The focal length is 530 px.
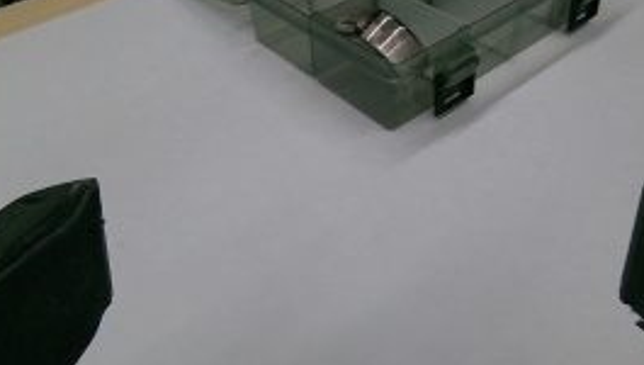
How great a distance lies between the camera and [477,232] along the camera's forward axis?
22.3 cm

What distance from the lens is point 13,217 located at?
0.253ft

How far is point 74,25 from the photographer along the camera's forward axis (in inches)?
14.60

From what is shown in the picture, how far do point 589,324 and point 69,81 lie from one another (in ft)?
1.001

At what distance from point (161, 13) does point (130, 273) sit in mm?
225

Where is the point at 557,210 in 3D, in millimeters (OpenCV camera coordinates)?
(103, 12, 229)

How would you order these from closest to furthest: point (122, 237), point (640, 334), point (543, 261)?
point (640, 334), point (543, 261), point (122, 237)

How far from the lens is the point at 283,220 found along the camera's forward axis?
0.233 metres

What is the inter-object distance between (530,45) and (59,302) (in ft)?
1.011

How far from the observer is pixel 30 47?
1.156ft

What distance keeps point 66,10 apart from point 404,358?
39.2 cm

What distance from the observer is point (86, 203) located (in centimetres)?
8.4

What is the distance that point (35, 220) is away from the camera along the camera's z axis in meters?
0.076

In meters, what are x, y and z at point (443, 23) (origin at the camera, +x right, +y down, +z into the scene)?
(0.061, -0.080, 0.266)

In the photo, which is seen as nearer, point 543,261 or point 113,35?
point 543,261

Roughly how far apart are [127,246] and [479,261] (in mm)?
149

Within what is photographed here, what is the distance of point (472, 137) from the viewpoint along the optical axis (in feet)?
0.868

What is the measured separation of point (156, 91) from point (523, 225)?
0.700 ft

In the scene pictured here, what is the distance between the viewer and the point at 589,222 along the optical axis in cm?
22.3

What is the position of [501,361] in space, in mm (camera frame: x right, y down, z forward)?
(63, 63, 182)

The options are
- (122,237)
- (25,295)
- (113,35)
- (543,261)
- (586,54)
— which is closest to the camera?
(25,295)

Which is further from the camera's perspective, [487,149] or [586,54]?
[586,54]

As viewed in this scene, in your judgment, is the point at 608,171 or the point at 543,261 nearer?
the point at 543,261
